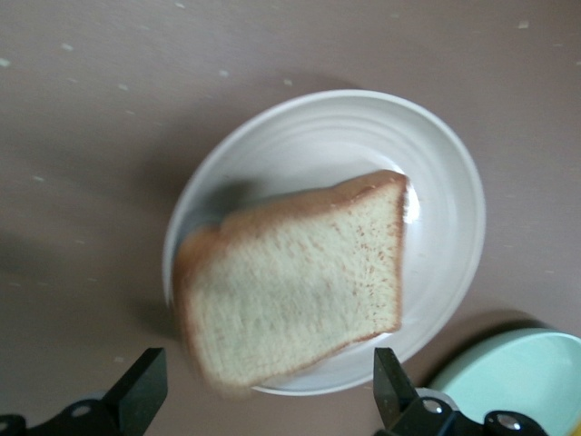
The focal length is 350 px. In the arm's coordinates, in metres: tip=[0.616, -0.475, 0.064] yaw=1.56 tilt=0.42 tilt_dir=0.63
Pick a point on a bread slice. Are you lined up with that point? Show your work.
Bread slice: pixel (281, 285)
Where the gripper would land: (260, 314)
Error right in the image ≈ 0.014 m
Error up in the image ≈ 0.015 m
Image right, in the arm's axes = (cos(yaw), sin(yaw)) = (cos(1.56), sin(1.56)) = (0.011, 1.000)
Image up, in the arm's axes = (-sin(yaw), cos(yaw)) = (-1.000, 0.011)
Move = error right · image right + error up · image up = 0.014 · (0.011, 1.000) + 0.015 · (-1.000, 0.011) = (-0.015, 0.014) m
Target = tip + move = (0.616, -0.475) + (-0.015, 0.014) = (0.601, -0.461) m
Distance to move = √((-0.015)² + 0.014²) = 0.021 m
Lined up (within 0.02 m)? 0.021 ≥ 0.02, so no
